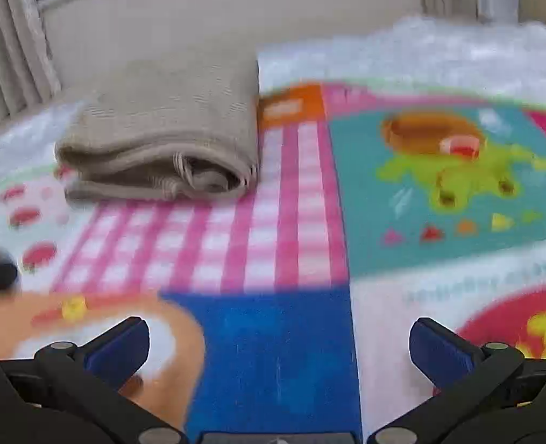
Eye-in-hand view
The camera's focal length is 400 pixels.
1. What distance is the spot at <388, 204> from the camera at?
about 25.7 cm
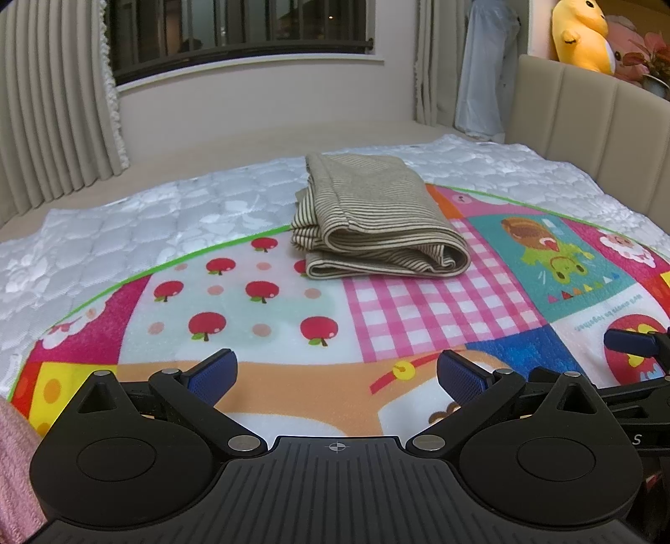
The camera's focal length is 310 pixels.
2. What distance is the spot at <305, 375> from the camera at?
about 20.5 cm
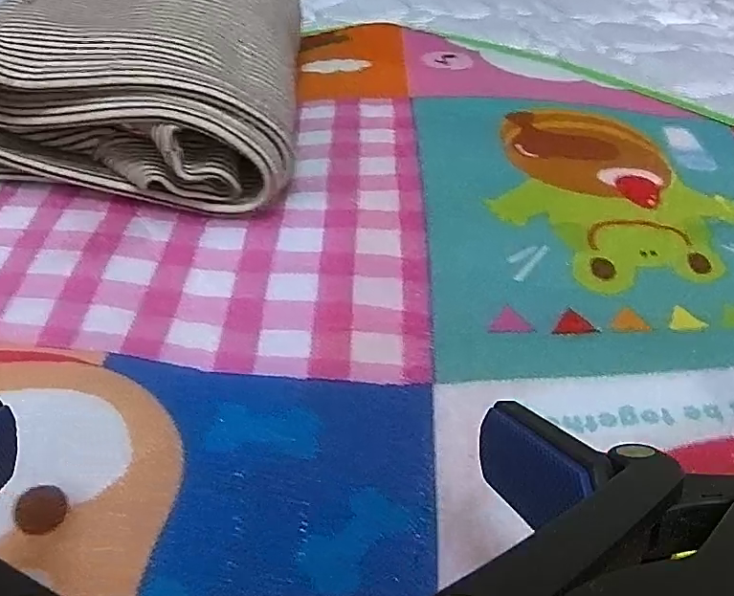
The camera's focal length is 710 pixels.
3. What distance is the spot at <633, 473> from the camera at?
about 9.0 cm
